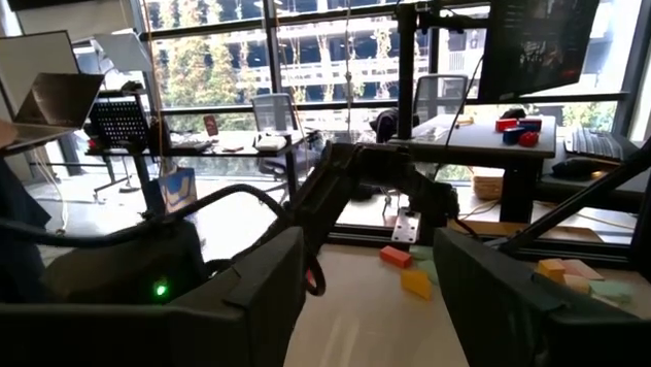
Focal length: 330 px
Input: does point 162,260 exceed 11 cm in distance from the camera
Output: Yep.
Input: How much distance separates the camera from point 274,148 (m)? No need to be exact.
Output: About 2.10 m.
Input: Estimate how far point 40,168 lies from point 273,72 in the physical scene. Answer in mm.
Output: About 3298 mm.
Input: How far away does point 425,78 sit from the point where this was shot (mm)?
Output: About 3055 mm.
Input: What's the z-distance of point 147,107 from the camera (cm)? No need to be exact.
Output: About 227 cm.
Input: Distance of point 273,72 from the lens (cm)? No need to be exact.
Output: About 349 cm.
